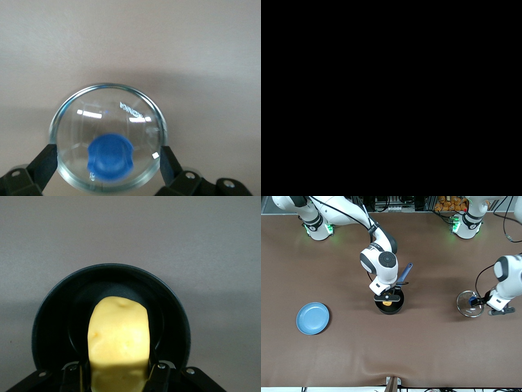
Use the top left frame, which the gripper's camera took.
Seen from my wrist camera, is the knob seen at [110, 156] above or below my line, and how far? down by 2.1 centimeters
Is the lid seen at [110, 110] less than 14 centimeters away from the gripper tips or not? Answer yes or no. yes
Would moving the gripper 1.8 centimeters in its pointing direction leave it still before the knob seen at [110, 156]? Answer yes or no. yes
